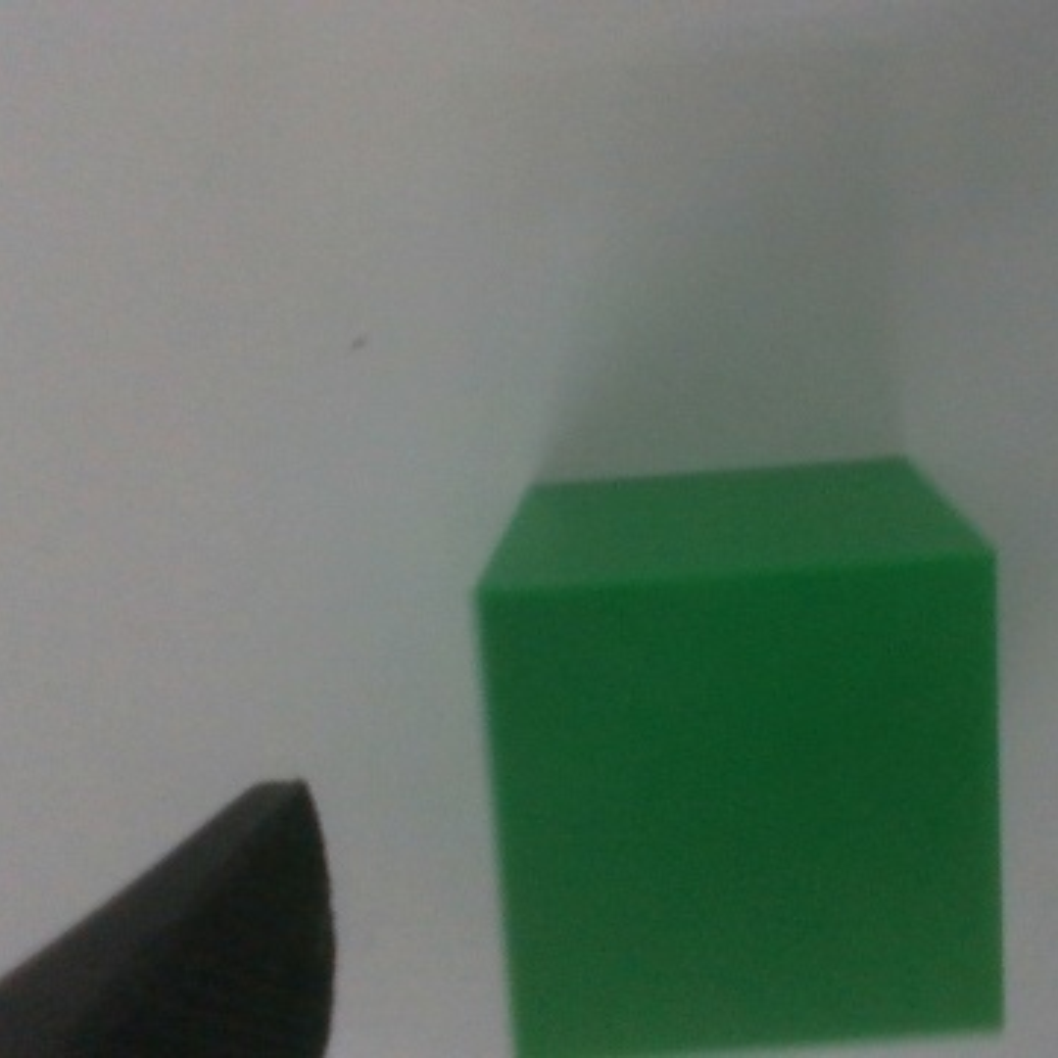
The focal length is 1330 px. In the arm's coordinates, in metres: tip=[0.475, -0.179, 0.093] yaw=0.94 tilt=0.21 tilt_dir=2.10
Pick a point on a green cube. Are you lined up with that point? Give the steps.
Green cube: at (745, 756)
Going straight down, the gripper lands at: (730, 833)
Offset right in the picture ≈ 0.000 m
Offset up in the picture ≈ 0.008 m
Picture right, in the arm's axes = (cos(yaw), sin(yaw)) = (cos(0.94), sin(0.94)) = (0.590, 0.808)
Picture up, in the arm's axes = (-sin(yaw), cos(yaw)) = (-0.808, 0.590)
Move = offset right × picture right + offset up × picture up = 0.000 × (0.590, 0.808) + 0.008 × (-0.808, 0.590) = (-0.006, 0.005) m
Target = tip + move = (0.475, -0.179) + (-0.006, 0.005) = (0.469, -0.174) m
Length of the move = √((-0.006)² + 0.005²) = 0.008 m
Lined up (within 0.02 m)? 0.008 < 0.02, so yes
